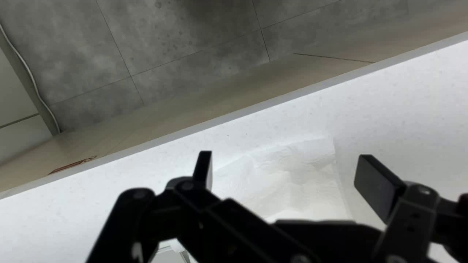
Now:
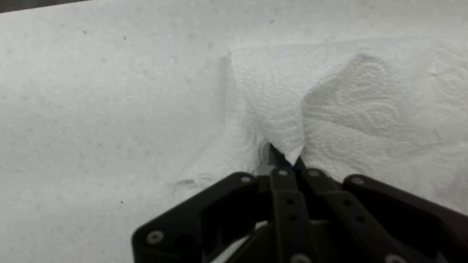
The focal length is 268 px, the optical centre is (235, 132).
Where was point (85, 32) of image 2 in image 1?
[229, 133]
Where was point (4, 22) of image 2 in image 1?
[192, 137]
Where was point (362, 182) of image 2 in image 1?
on the gripper
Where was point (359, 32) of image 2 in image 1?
[352, 108]
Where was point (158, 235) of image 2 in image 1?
on the gripper
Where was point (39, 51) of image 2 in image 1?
[209, 145]
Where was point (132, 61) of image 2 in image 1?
[252, 141]
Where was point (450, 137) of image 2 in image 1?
[401, 143]
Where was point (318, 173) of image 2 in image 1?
on the gripper
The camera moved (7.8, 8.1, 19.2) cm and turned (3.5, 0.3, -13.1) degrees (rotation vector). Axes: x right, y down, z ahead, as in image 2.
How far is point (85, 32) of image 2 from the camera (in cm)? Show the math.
Match in image 1: (229, 133)
Lens distortion: small
Without the rotation = (229, 133) rotated by (-3.5, -0.3, 13.1) degrees = (226, 148)
Disparity in x = 226 - 85 = 141 px
Pixels from centre = 226 - 235 = -9 px
Depth = (focal length · move right - pixels from centre · move ahead) / disparity = (268 · 7.8 - (-9) · 19.2) / 141 = (2090.4 - (-172.8)) / 141 = 2263.2 / 141 = 16.1 cm
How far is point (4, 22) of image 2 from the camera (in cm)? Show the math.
Match in image 1: (192, 137)
Lens distortion: small
Without the rotation = (192, 137) rotated by (-3.5, -0.3, 13.1) degrees = (189, 143)
Disparity in x = 189 - 4 = 185 px
Pixels from centre = 189 - 235 = -46 px
Depth = (focal length · move right - pixels from centre · move ahead) / disparity = (268 · 7.8 - (-46) · 19.2) / 185 = (2090.4 - (-883.2)) / 185 = 2973.6 / 185 = 16.1 cm
